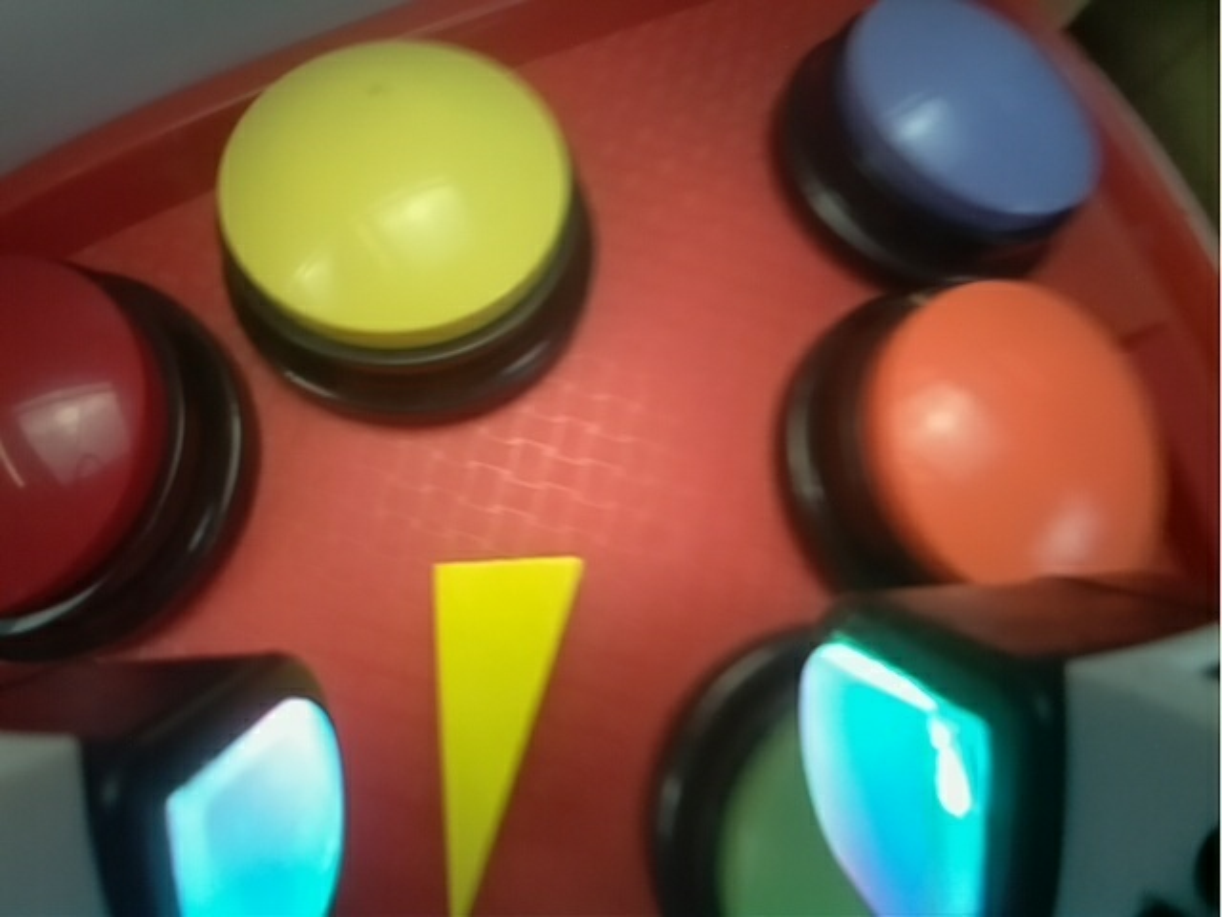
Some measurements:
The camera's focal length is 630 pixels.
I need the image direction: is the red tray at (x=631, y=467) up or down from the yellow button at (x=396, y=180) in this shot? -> Down
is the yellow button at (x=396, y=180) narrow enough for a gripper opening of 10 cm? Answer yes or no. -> Yes
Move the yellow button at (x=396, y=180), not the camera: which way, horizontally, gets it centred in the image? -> Right
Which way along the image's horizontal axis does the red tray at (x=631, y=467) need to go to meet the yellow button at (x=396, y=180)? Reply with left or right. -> Left
